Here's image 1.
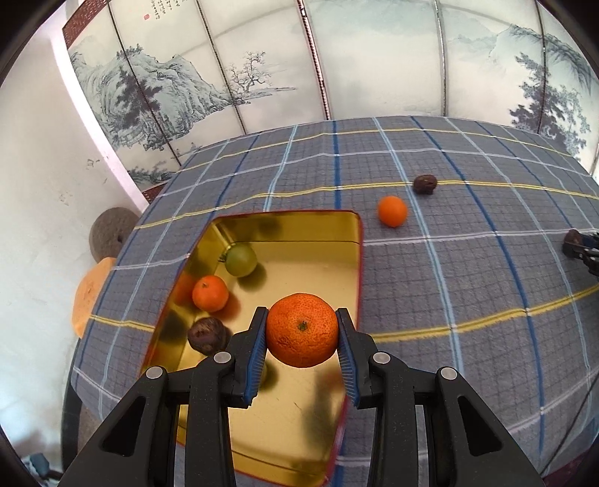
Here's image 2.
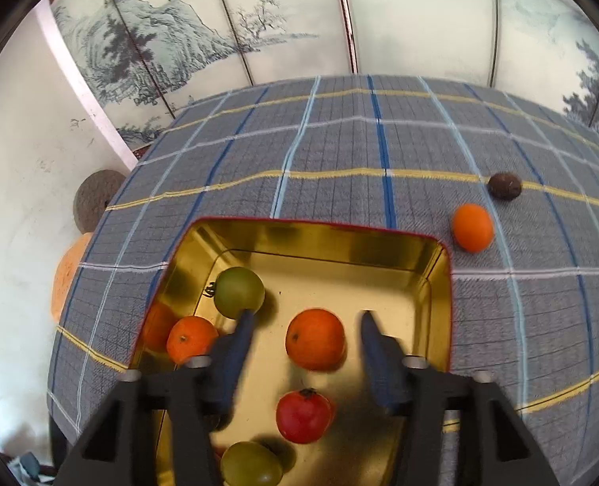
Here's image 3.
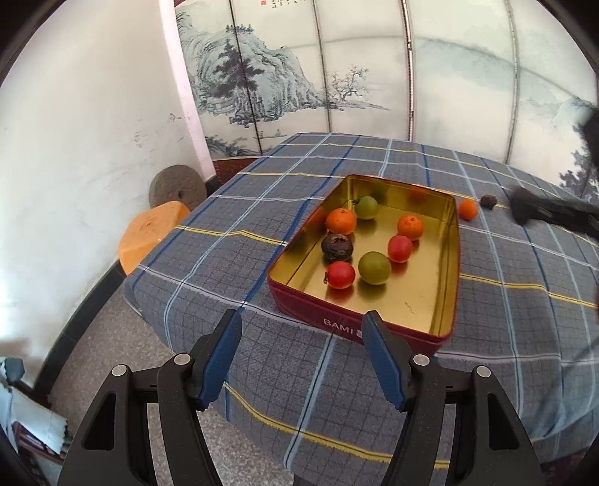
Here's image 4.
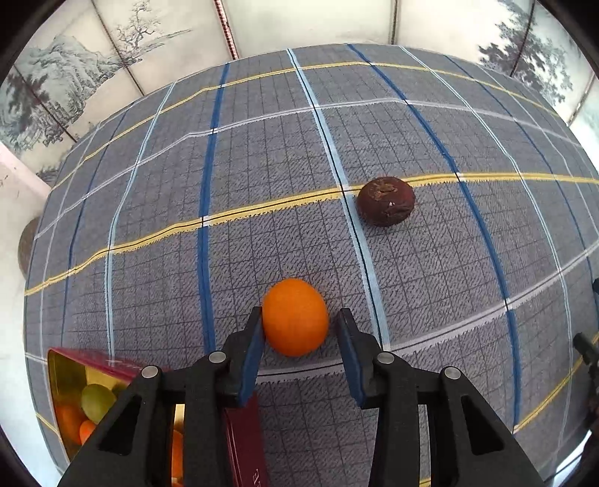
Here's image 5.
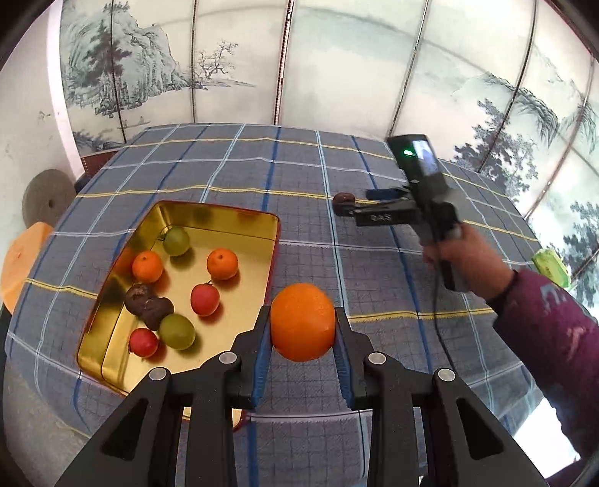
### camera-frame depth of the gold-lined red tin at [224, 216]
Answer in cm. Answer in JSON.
{"result_cm": 29.0}

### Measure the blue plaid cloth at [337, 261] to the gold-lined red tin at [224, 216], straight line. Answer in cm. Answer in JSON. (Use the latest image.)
{"result_cm": 15.9}

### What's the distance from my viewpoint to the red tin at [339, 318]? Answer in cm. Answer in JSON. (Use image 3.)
{"result_cm": 18.6}

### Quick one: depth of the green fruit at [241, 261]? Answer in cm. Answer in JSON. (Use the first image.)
{"result_cm": 23.9}

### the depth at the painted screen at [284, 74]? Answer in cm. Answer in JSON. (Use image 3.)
{"result_cm": 101.4}

